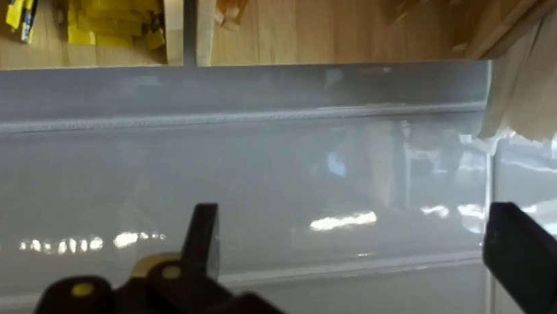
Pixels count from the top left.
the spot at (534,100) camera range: 27 cm.
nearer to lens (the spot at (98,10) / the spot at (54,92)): The spot at (98,10).
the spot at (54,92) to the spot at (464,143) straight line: 26 cm.
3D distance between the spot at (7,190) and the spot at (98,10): 13 cm.
